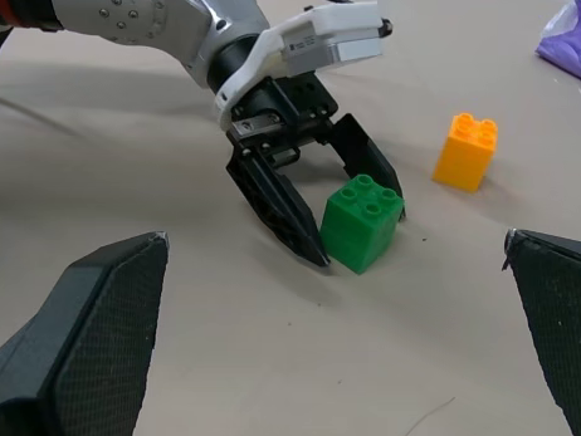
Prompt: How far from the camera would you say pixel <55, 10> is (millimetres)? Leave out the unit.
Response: 268

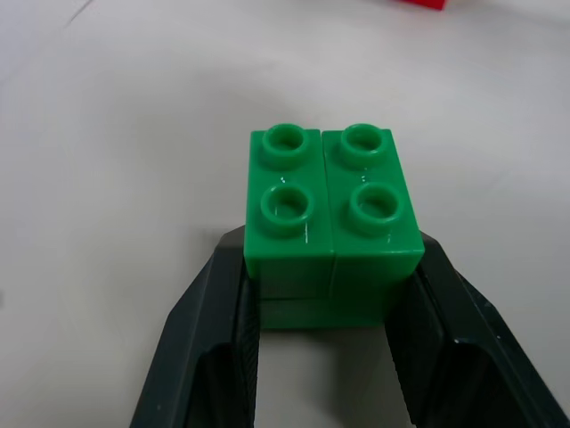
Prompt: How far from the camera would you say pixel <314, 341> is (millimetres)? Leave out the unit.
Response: 85

